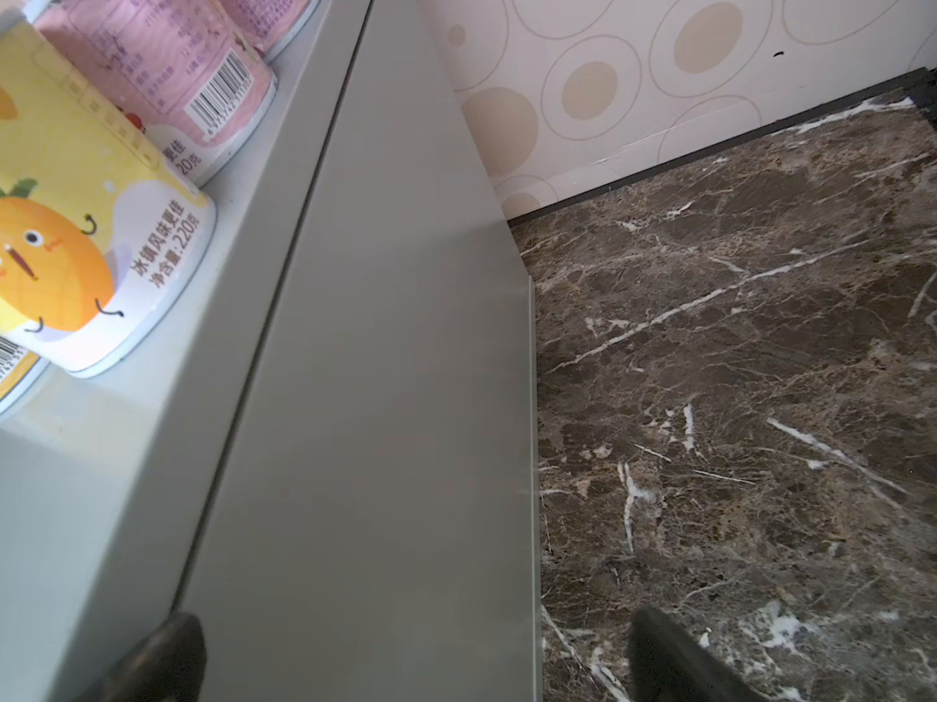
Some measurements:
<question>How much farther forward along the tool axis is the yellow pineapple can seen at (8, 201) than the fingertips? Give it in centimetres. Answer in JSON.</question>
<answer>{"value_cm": 4.8}</answer>
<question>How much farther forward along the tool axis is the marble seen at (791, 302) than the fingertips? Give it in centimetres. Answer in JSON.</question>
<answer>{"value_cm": 30.3}</answer>
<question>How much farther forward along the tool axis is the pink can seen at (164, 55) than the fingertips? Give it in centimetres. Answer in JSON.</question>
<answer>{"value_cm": 11.8}</answer>
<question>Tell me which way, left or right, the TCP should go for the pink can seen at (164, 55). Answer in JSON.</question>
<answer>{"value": "left"}</answer>
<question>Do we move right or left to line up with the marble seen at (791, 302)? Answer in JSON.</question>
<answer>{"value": "right"}</answer>
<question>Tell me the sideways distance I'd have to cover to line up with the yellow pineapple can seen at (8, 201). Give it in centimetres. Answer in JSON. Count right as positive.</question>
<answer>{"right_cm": -9.3}</answer>
